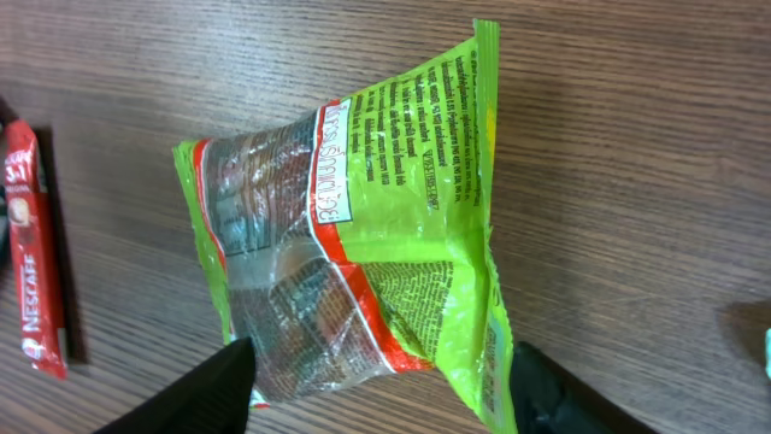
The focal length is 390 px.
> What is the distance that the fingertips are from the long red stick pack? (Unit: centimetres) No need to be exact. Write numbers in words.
twenty-five centimetres
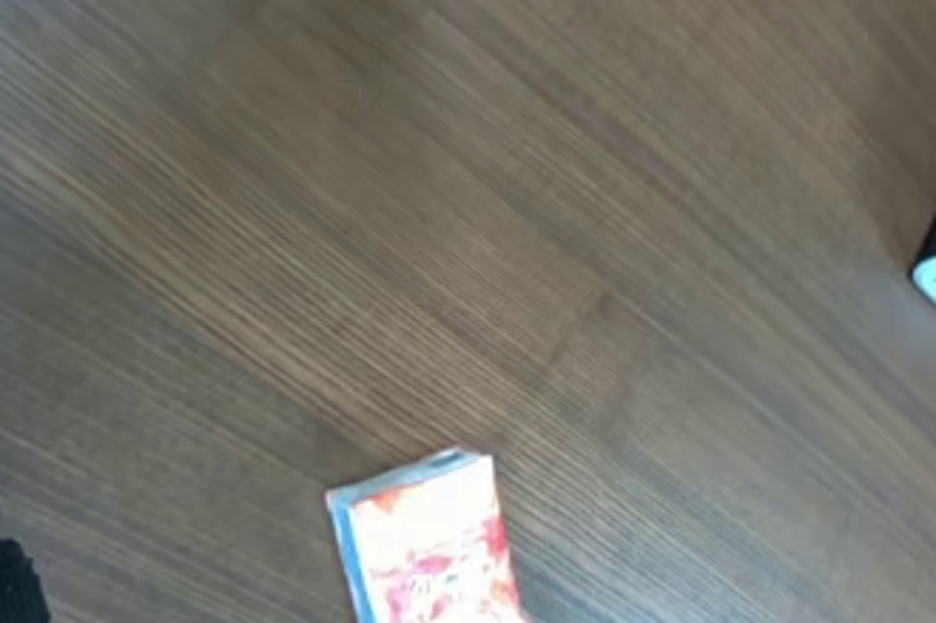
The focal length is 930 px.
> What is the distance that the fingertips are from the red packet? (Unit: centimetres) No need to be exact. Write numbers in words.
twenty centimetres
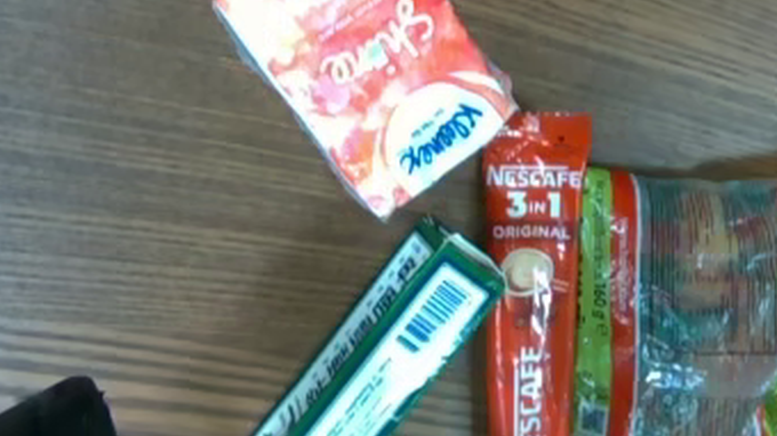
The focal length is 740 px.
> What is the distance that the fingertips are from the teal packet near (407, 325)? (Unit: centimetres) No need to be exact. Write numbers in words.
twelve centimetres
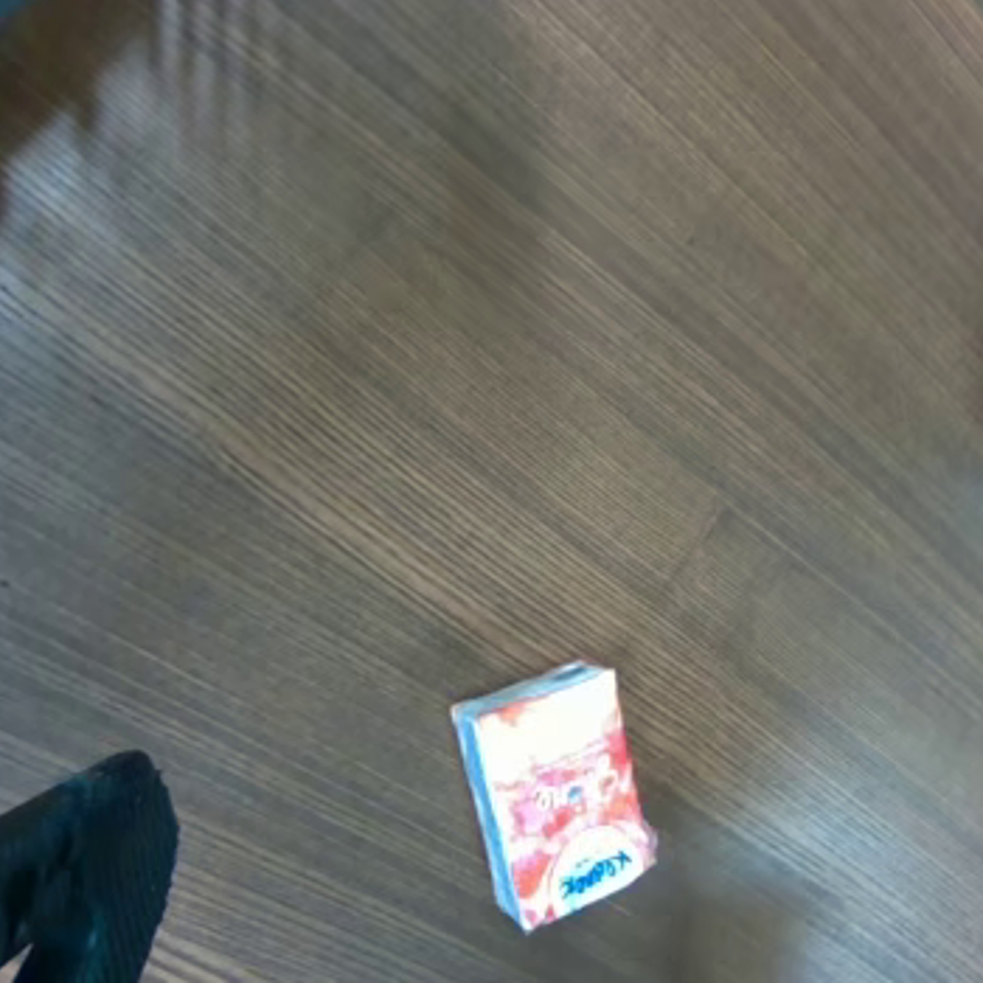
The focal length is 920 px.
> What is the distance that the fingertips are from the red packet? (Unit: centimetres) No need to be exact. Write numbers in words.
twenty centimetres
